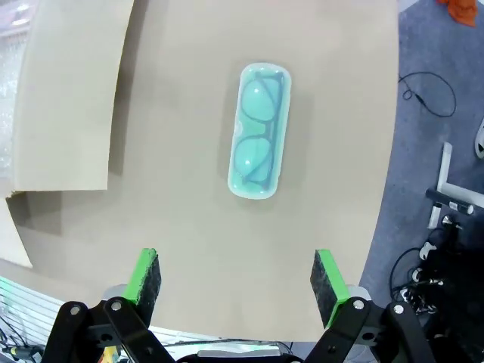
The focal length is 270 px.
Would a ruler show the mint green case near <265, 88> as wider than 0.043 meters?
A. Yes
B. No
A
